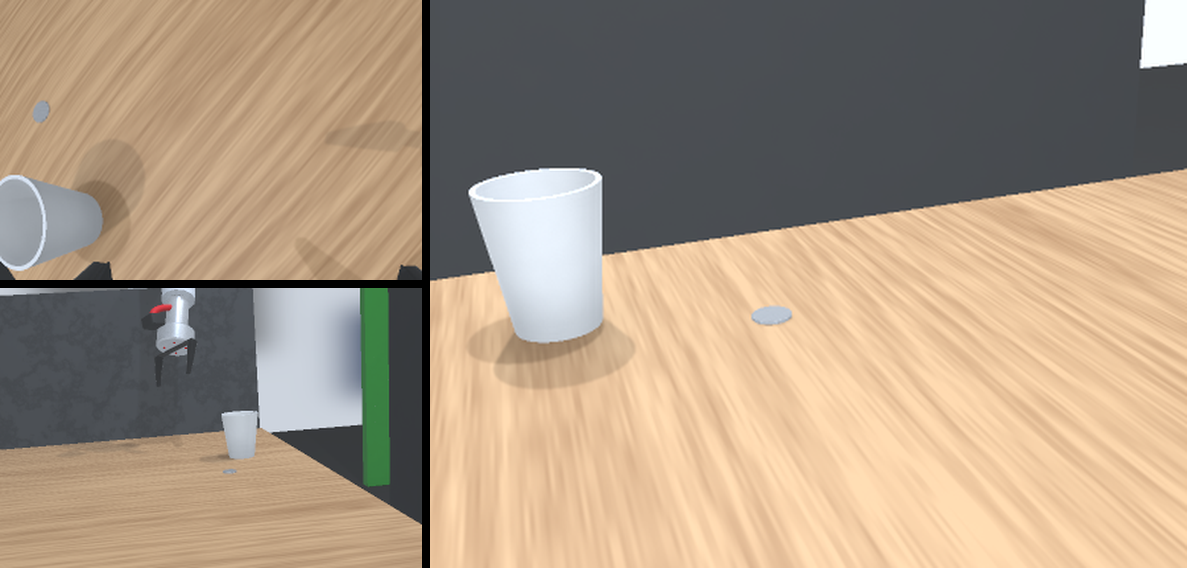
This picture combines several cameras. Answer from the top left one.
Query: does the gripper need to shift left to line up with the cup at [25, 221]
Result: Yes
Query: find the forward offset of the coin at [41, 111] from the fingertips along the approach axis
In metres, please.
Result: Approximately 0.225 metres
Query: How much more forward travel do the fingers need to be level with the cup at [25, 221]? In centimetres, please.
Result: Approximately 13.9 centimetres
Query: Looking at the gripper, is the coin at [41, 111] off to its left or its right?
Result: Left
